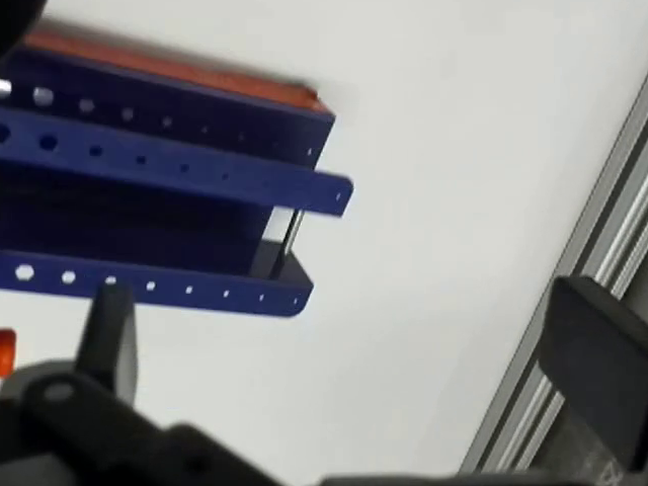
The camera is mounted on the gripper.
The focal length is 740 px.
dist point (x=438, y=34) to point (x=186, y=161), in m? It's about 0.197 m.
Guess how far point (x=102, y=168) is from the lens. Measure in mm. Its depth is about 358 mm.
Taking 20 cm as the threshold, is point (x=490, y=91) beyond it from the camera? yes
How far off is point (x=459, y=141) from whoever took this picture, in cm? It's 53.4 cm away.
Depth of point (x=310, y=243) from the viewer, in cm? The camera is 53.2 cm from point (x=310, y=243).
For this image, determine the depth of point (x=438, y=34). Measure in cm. That's 48.4 cm.
